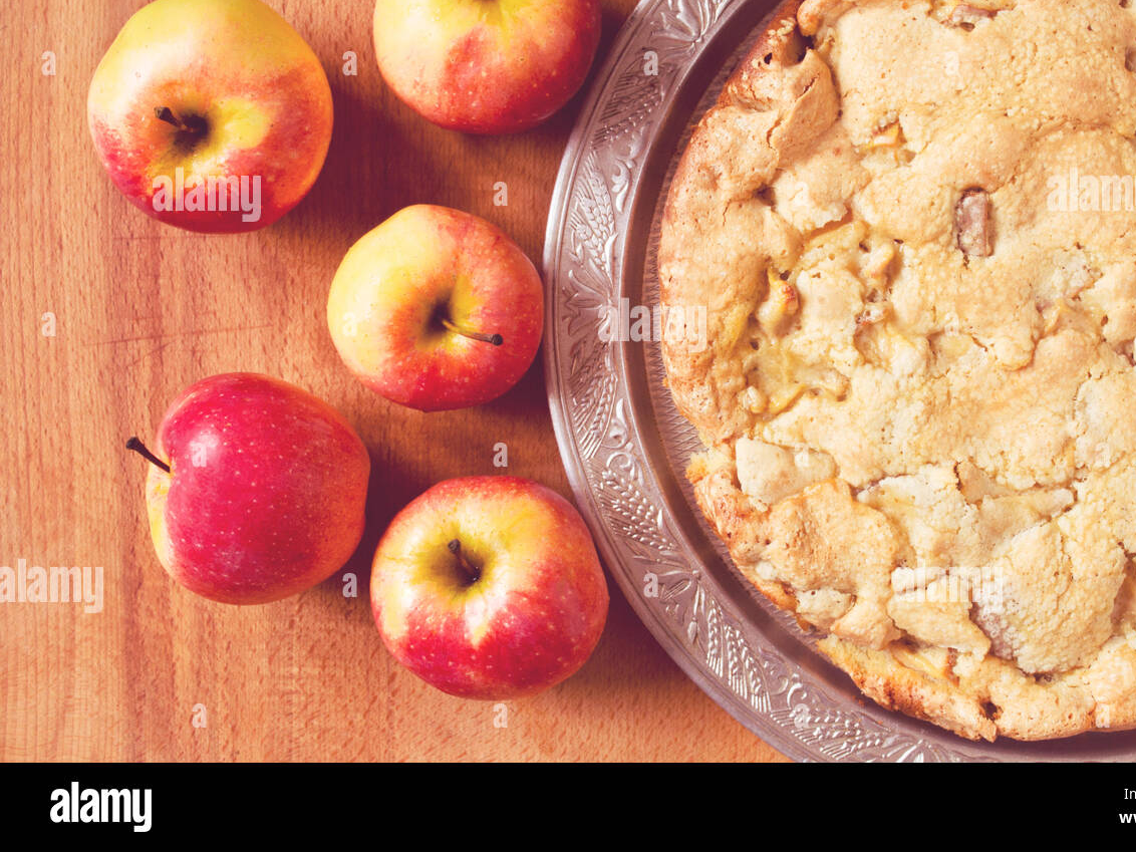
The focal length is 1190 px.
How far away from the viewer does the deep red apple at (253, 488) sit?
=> around 0.349 m
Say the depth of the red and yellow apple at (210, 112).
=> around 0.354 m
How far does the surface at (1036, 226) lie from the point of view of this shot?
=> around 0.322 m
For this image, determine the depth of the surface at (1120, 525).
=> around 0.321 m
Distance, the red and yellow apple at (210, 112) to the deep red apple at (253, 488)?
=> around 0.112 m
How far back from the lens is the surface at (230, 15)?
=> around 0.355 m
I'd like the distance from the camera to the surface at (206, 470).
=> around 0.348 m
